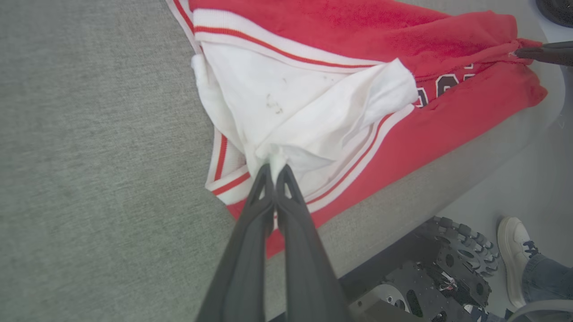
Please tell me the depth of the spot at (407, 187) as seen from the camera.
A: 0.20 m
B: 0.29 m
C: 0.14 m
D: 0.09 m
A
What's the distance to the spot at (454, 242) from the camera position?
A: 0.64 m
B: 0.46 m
B
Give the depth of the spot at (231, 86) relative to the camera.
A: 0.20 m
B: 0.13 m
B
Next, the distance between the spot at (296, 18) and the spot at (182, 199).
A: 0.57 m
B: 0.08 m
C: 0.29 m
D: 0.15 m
D
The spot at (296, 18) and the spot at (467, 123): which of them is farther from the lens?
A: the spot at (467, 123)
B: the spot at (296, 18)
A
